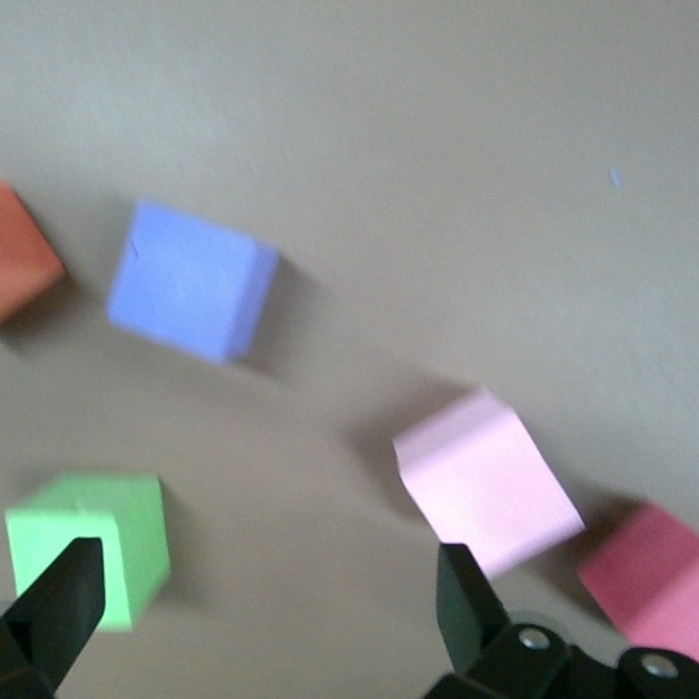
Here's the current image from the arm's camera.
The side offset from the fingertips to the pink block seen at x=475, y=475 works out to 8.6cm right.
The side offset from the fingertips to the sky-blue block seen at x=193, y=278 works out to 4.2cm left.
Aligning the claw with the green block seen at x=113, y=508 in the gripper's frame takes 9.1cm left and 2.8cm down.
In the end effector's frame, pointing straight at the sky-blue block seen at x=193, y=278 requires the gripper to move up.
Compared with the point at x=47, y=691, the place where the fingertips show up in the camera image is higher.
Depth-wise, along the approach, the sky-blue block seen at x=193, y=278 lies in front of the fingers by 10.6cm.
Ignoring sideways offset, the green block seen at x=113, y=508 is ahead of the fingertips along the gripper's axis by 12.8cm.
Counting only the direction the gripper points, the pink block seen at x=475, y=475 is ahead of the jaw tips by 9.2cm.
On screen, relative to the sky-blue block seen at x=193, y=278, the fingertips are lower.
